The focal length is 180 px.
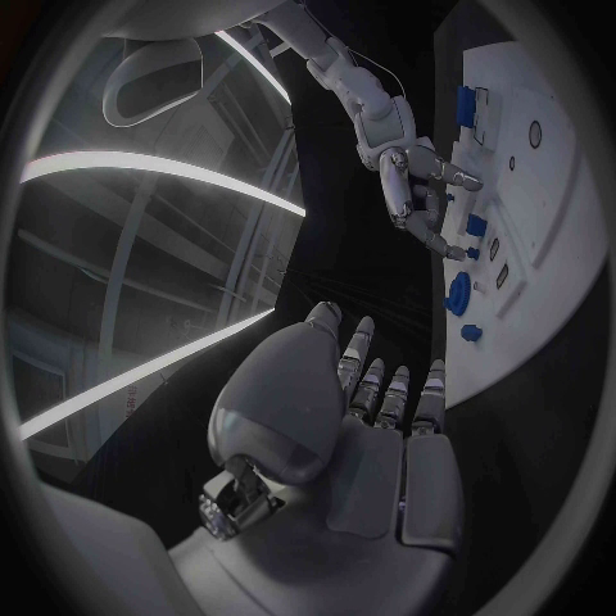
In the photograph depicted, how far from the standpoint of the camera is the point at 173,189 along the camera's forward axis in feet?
5.118

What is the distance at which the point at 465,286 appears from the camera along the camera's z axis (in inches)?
7.00

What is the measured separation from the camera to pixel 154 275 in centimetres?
159.4

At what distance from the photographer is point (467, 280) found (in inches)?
7.09
